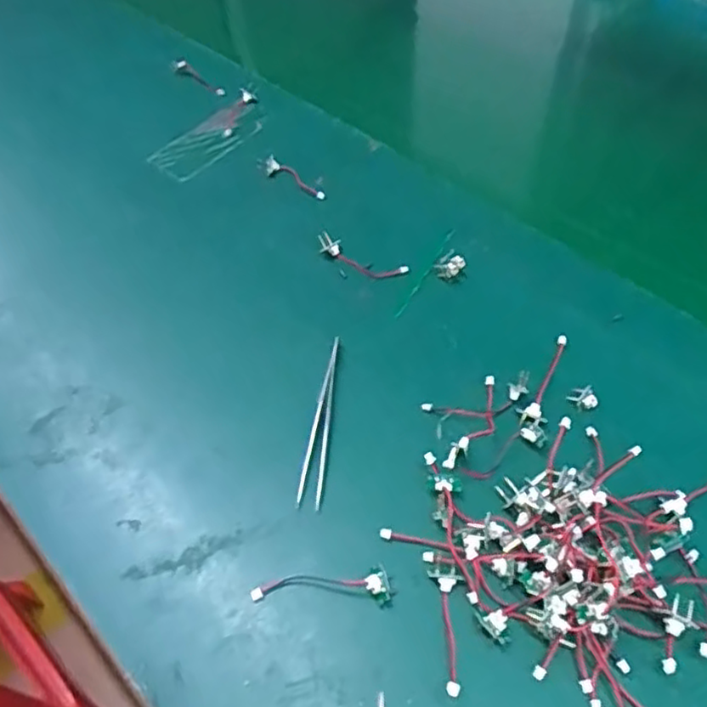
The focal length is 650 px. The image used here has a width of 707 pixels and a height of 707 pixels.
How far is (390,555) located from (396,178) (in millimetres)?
285

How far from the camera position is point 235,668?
27.7cm

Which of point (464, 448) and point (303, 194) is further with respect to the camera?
point (303, 194)

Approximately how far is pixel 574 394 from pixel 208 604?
8.44 inches

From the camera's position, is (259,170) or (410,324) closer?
(410,324)

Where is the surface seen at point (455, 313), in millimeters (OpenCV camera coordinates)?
(63, -25, 399)

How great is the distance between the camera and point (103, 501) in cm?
33.0

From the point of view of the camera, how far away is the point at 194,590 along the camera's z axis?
0.300 m

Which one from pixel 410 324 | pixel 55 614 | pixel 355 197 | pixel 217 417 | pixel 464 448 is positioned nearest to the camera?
pixel 464 448

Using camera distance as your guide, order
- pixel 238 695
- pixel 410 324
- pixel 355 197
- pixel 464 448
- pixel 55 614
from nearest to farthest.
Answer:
pixel 238 695 < pixel 464 448 < pixel 410 324 < pixel 355 197 < pixel 55 614

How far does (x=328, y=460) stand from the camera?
13.18 inches

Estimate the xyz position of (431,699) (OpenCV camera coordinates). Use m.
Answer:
(0.031, 0.140, 0.264)

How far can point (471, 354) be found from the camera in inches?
14.85

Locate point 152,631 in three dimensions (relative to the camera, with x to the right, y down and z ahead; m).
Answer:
(-0.088, 0.123, 0.289)

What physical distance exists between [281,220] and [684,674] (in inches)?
14.03

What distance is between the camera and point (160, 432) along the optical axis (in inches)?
14.16

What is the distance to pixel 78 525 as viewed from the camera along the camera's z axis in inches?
12.68

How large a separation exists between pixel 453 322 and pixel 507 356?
42 mm

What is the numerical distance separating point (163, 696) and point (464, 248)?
12.07 inches

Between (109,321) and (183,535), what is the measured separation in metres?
0.165

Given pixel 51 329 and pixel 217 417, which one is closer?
pixel 217 417

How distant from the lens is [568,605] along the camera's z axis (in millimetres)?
272

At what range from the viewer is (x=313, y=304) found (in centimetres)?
40.8
